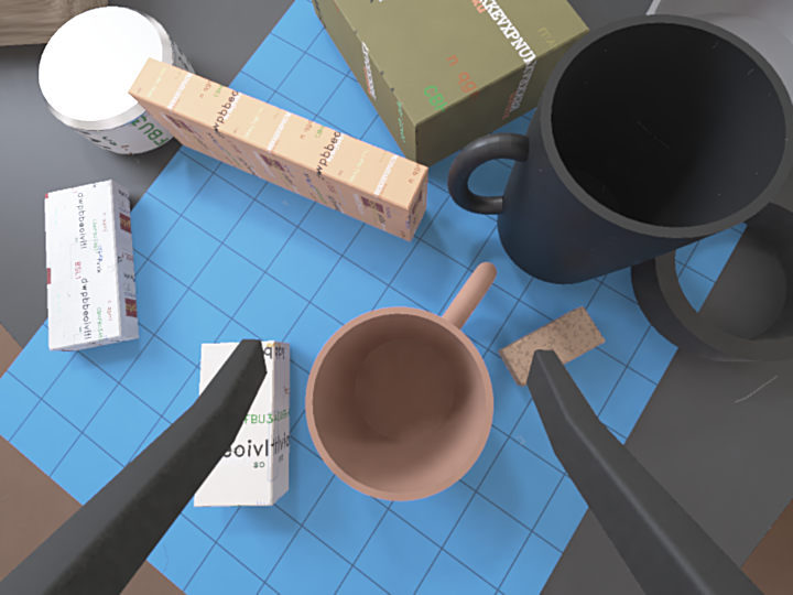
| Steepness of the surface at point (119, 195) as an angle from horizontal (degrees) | 90 degrees |
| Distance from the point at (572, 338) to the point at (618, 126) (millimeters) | 111mm |
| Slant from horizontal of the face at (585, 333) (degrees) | 0 degrees |
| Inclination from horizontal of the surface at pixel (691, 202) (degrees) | 88 degrees |
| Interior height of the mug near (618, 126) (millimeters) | 97mm |
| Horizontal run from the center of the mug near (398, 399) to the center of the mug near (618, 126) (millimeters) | 136mm |
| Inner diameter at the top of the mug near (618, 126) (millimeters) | 78mm |
